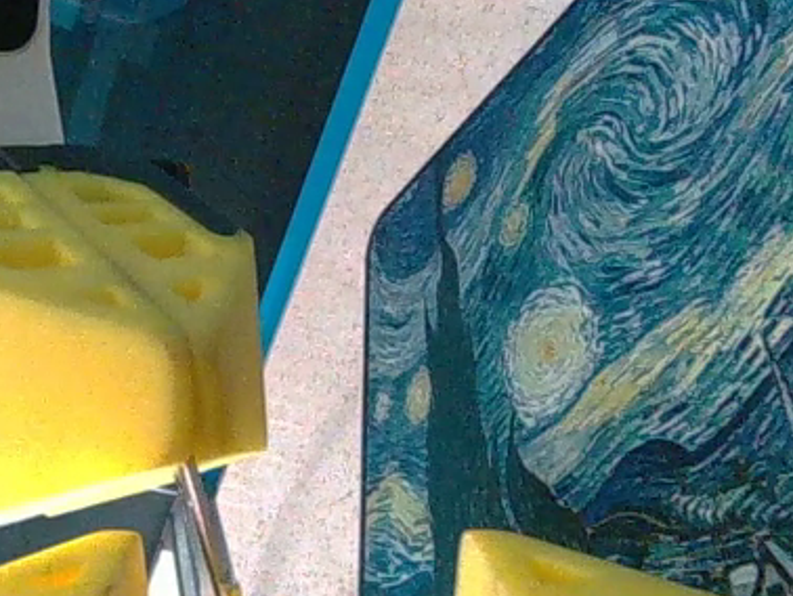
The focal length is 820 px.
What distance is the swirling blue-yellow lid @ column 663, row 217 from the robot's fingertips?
Close to 0.105 meters.
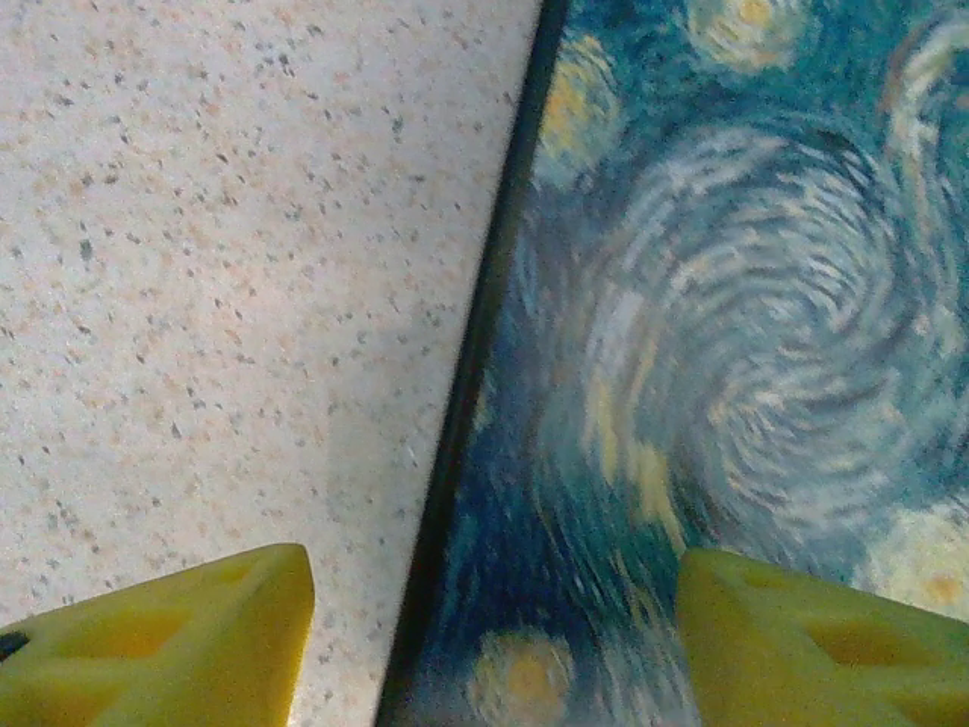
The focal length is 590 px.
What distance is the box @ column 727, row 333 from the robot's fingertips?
Close to 0.118 meters.
